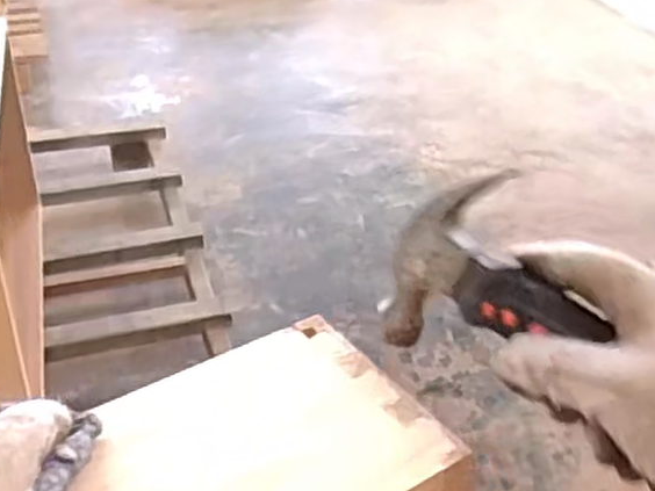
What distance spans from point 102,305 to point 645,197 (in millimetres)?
1436

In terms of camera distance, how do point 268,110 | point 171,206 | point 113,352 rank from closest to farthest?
1. point 113,352
2. point 171,206
3. point 268,110

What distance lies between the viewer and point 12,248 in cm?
156.6

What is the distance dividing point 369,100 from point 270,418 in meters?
2.31

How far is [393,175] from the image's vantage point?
7.250 ft

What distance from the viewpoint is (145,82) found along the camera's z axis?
9.102 ft

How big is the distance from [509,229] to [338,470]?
1820mm

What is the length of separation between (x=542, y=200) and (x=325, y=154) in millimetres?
573

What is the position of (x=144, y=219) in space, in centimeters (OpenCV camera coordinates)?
(-43.7, -6.2, 205.2)

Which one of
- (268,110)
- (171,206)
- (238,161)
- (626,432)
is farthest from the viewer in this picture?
(268,110)

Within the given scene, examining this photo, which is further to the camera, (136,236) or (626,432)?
(136,236)

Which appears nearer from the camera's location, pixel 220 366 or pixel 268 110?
pixel 220 366

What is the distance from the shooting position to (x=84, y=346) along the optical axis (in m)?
1.42

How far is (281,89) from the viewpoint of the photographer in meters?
2.79

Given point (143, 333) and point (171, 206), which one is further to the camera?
point (171, 206)

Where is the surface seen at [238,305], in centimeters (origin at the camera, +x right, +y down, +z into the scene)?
(-17.3, 11.7, 168.2)

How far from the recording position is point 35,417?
1.025ft

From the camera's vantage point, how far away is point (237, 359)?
16.44 inches

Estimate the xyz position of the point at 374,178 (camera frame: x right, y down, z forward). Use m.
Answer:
(0.122, -0.174, 2.189)

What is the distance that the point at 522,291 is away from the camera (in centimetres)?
36.6

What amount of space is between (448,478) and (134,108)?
2.38 meters

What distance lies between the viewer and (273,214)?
1996 mm

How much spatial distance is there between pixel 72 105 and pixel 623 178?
1.64 meters
